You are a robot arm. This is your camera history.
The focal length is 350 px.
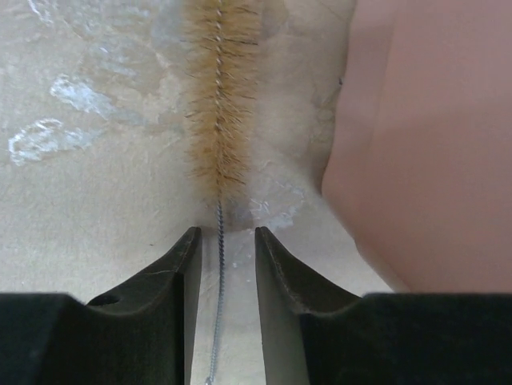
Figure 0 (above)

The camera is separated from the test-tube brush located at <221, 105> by 5.4 in.
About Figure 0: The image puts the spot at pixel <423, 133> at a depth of 3.7 in.
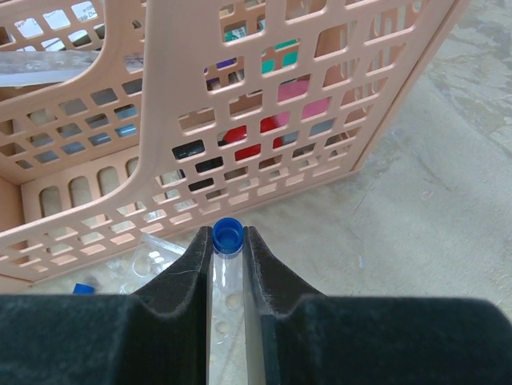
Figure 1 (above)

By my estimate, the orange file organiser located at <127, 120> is 9.5 in from the camera.
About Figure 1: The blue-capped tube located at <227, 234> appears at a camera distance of 5.4 in.
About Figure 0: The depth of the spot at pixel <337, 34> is 5.6 in.
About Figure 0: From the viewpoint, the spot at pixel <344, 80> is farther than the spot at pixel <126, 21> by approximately 1.0 in.
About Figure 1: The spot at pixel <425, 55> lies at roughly 6.1 in from the camera.
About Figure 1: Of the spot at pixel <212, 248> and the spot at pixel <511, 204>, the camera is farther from the spot at pixel <511, 204>.
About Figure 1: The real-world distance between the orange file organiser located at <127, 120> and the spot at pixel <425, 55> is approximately 7.4 in.
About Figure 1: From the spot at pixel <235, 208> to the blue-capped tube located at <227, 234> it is 4.4 in.
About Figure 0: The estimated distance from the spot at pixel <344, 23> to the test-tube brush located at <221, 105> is 2.3 in.
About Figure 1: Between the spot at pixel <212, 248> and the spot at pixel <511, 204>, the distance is 9.6 in.
